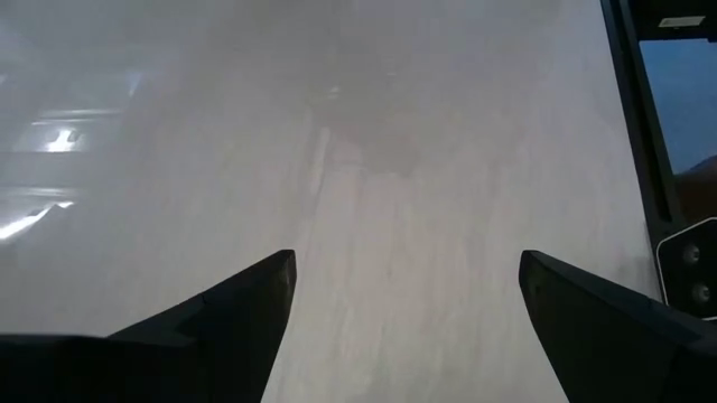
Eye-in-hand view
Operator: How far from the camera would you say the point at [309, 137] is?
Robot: 11.3 inches
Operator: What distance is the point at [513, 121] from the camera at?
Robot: 10.3 inches
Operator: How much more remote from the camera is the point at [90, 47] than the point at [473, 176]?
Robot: 5.8 inches
